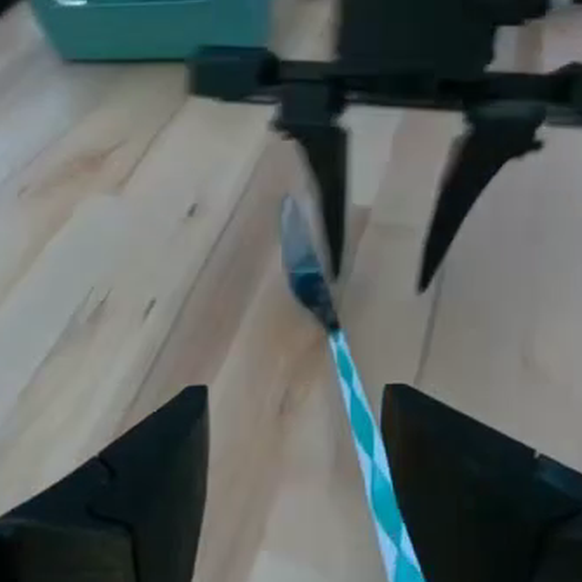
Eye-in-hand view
1. left/right distance from the fingertips to the blue-handled utensil seen at (299, 254)
Report lengths in millimetres.
Close to 18 mm right.
2. Question for the scene: gripper goes 400 mm ahead in its facing direction — is the blue-handled utensil seen at (299, 254) still beyond it? (Y/N)
N
